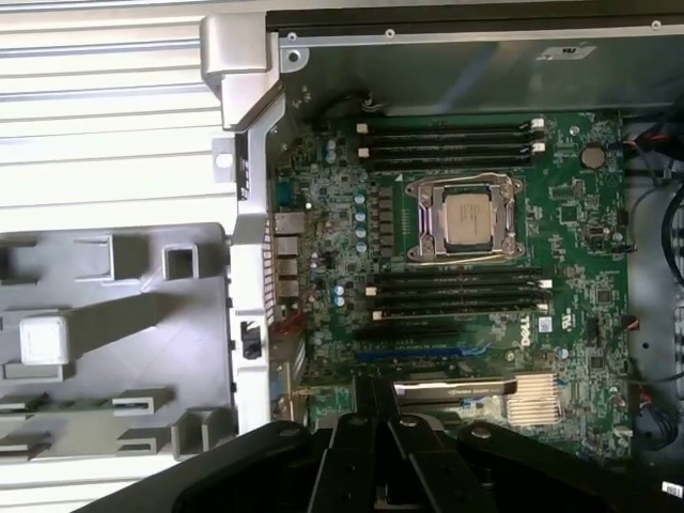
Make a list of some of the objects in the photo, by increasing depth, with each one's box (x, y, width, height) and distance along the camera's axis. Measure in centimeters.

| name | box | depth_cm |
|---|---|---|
| white plastic block | [19, 315, 50, 51] | 24.2 |
| black cable | [660, 184, 24, 103] | 32.8 |
| green motherboard | [271, 113, 361, 347] | 36.0 |
| black cable | [624, 169, 60, 13] | 36.4 |

